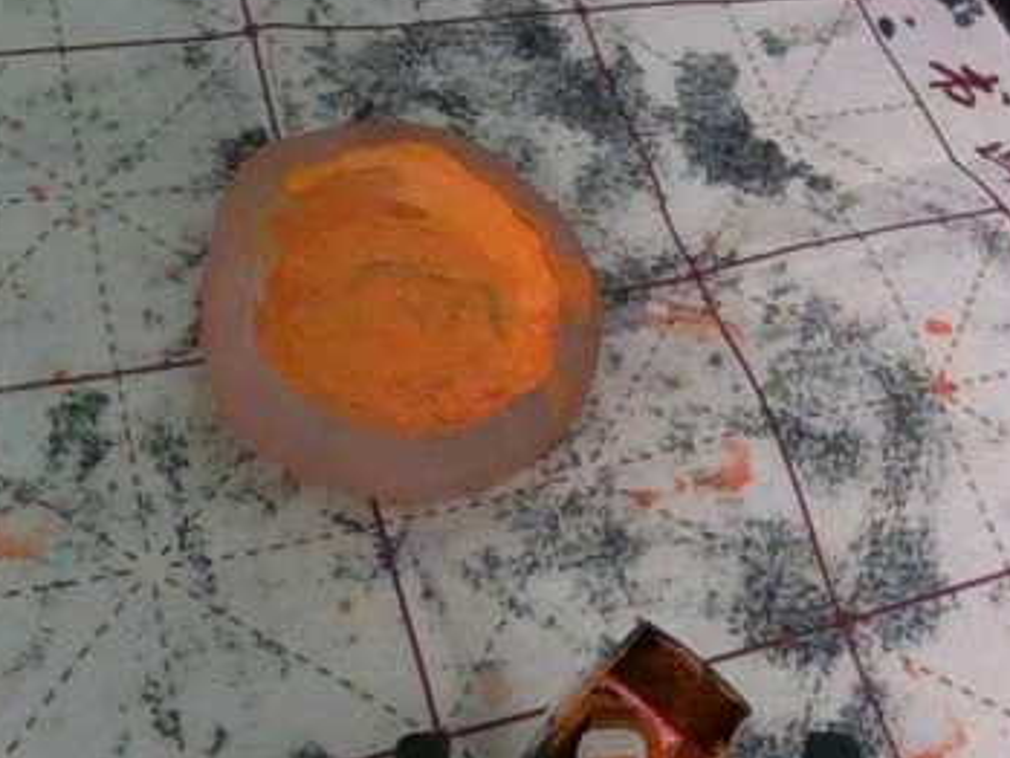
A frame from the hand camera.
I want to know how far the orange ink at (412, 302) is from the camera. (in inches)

It's about 10.6 inches away.

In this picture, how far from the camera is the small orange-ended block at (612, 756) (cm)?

Approximately 18.2 centimetres.

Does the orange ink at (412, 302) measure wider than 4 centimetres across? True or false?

True.

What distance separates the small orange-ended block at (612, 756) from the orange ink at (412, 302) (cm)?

Straight line: 12.7 centimetres.

